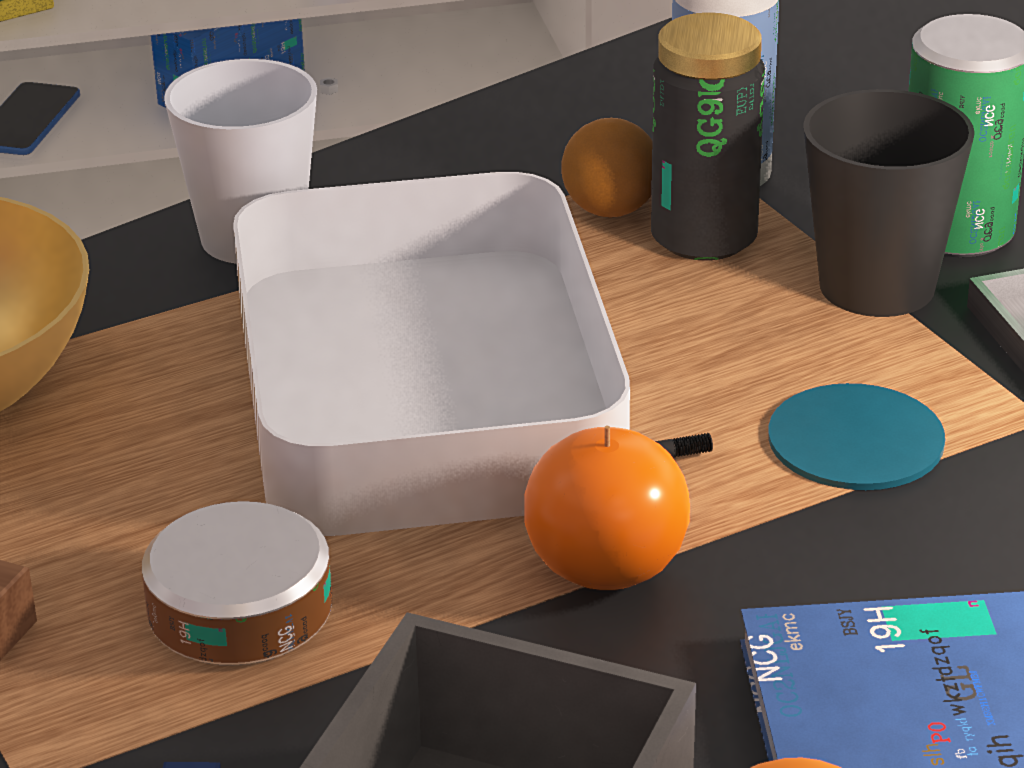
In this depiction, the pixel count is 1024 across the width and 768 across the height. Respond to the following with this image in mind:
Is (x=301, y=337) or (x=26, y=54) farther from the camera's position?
(x=26, y=54)

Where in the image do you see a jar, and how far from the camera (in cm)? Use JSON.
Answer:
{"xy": [707, 135], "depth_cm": 138.9}

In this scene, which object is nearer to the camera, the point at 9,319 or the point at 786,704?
the point at 786,704

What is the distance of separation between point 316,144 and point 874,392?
177.6 cm

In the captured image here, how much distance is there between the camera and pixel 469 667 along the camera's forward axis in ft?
3.50

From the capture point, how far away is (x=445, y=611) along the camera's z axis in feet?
3.88

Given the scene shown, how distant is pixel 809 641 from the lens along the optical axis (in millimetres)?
1133

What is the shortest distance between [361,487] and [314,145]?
1.84 metres

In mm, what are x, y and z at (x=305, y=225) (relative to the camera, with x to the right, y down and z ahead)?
(-114, -88, 1418)

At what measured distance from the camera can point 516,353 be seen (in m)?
1.36

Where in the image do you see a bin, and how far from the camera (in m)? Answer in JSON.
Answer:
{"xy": [419, 346], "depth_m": 1.365}

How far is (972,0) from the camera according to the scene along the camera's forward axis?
1.72 m

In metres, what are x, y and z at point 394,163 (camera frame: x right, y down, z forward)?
(-0.071, -0.132, 1.541)

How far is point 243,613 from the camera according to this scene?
1.13 meters

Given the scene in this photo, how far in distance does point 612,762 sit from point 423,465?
0.692 ft

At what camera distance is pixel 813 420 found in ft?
4.27

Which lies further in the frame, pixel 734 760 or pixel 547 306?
pixel 547 306

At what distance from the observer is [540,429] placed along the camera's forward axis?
3.993 ft

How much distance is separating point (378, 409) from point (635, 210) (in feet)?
0.78
